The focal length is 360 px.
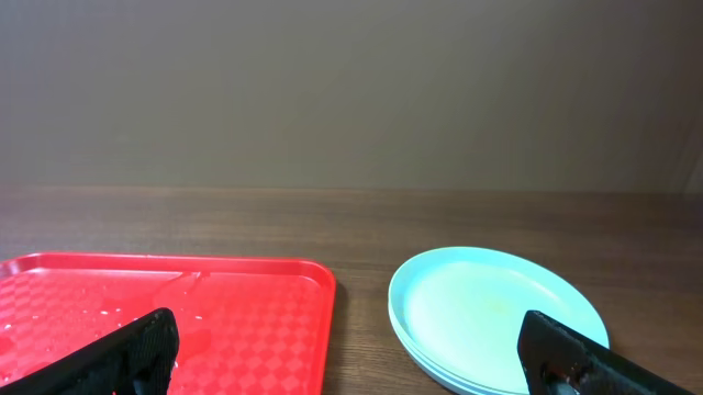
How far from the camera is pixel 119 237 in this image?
50.1 cm

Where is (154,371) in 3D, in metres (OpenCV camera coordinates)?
(-0.046, 0.042, 0.084)

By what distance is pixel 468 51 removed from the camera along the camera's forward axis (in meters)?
0.53

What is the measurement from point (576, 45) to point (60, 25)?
78.4cm

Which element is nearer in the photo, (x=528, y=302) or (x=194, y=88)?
(x=528, y=302)

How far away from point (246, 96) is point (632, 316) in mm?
578

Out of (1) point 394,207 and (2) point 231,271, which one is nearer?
(2) point 231,271

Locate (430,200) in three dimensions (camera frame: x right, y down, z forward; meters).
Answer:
(0.136, 0.007, 0.594)

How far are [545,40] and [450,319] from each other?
0.43 m

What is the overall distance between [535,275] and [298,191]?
398 mm

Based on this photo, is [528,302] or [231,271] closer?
[528,302]

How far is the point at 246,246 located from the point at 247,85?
26.6cm

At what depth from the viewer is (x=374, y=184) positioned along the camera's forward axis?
2.084 ft

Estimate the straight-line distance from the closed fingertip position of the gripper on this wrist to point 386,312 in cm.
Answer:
28.0

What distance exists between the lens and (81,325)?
1.130 ft

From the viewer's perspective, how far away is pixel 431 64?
1.777ft

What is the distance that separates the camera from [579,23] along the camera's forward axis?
0.51 meters

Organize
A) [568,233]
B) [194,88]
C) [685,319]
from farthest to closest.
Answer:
1. [194,88]
2. [568,233]
3. [685,319]

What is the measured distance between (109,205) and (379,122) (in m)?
0.47

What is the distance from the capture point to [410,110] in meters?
0.57

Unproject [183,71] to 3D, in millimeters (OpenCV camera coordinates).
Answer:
(-264, -200, 569)

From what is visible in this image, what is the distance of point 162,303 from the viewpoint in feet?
1.22

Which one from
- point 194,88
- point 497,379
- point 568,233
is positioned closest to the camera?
point 497,379

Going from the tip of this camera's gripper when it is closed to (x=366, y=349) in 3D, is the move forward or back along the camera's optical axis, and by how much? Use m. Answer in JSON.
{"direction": "forward", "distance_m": 0.224}

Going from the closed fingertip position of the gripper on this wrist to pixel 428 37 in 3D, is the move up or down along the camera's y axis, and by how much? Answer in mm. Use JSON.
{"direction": "up", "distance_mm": 270}

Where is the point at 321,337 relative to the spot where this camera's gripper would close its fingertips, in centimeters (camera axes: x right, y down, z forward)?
(-2.4, 9.3, 22.6)

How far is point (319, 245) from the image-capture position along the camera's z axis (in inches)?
18.71
